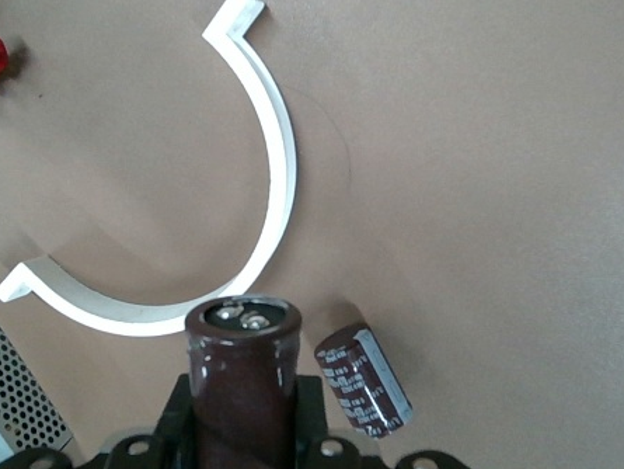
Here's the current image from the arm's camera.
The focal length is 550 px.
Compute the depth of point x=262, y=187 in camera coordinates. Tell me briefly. Looks like 26.2 cm.
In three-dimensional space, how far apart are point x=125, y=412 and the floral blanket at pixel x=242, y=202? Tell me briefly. The camera can't see the floral blanket from here.
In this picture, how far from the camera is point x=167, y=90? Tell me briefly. Looks like 25.7 cm.
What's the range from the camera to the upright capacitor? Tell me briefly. Roughly 12.8 cm.
